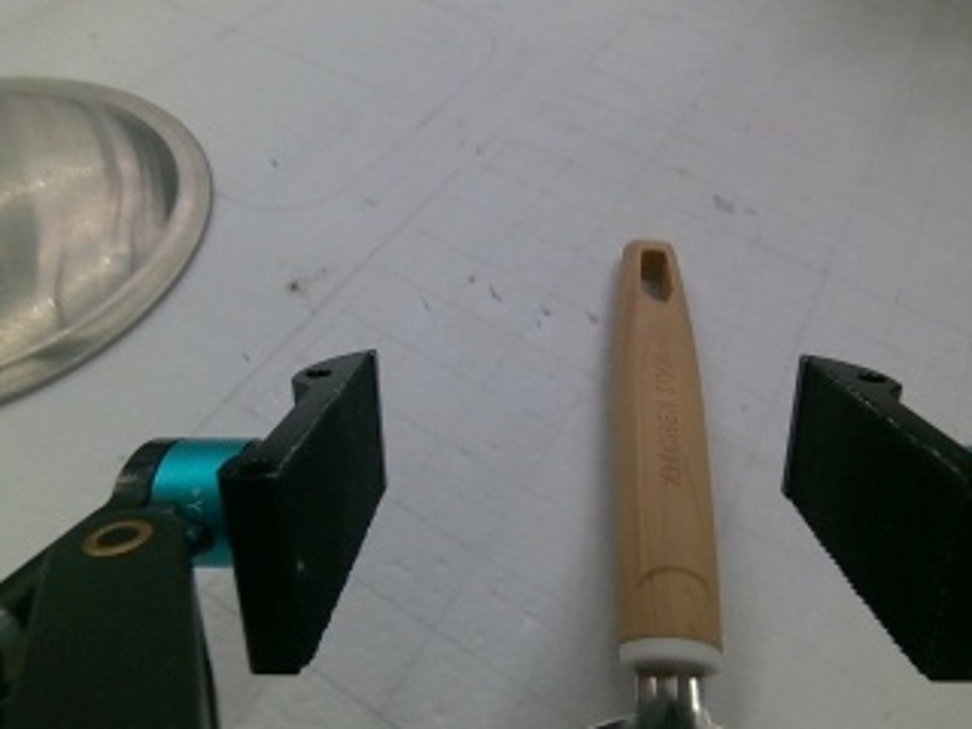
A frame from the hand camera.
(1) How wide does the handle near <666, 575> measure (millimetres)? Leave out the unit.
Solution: 20
